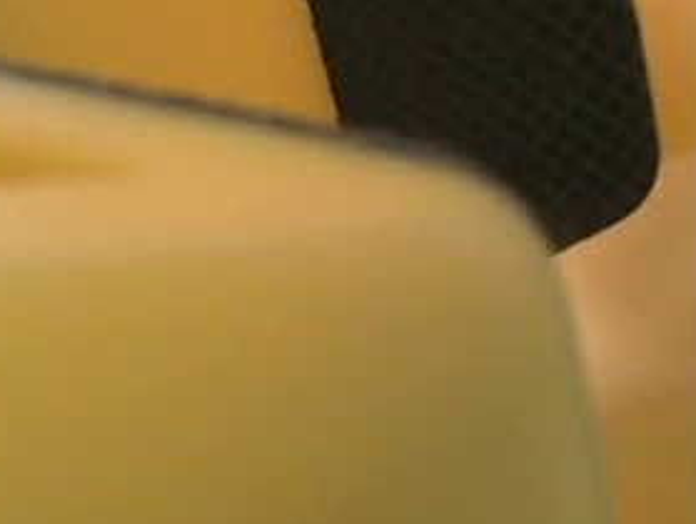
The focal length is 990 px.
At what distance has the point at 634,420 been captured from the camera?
77mm

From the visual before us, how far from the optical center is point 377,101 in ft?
0.213

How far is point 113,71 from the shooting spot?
0.231 feet

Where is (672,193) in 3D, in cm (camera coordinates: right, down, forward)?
(2.4, -0.5, 7.2)

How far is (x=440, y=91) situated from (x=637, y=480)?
36 millimetres

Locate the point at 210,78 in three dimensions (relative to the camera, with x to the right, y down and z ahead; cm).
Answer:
(-0.9, -1.3, 6.8)

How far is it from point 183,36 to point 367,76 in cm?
1.3

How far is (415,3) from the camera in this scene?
0.203 ft

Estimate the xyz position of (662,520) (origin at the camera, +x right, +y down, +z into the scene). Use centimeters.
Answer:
(2.5, 2.1, 7.8)

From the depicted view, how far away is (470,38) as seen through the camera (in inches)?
2.44

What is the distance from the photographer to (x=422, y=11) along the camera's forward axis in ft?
0.204

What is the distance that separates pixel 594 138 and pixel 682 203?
13 millimetres

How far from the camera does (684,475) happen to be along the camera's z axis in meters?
0.076

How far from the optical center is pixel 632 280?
7.5 centimetres

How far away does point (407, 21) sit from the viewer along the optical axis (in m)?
0.063
